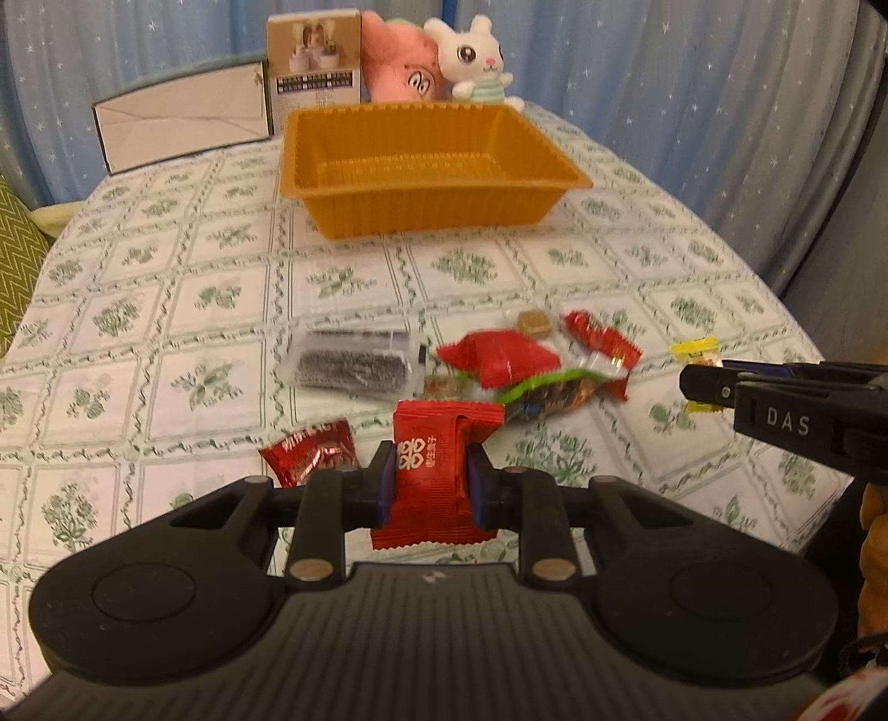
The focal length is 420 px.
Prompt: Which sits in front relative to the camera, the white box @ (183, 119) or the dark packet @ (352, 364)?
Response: The dark packet

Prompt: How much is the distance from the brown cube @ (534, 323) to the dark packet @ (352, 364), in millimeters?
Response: About 130 millimeters

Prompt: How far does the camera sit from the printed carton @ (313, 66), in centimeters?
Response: About 46.1 centimeters

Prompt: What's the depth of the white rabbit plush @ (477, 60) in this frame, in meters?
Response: About 0.491 meters

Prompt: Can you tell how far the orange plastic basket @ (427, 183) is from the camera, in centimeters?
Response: About 29.9 centimeters

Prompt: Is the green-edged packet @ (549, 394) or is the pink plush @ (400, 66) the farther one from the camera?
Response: The pink plush

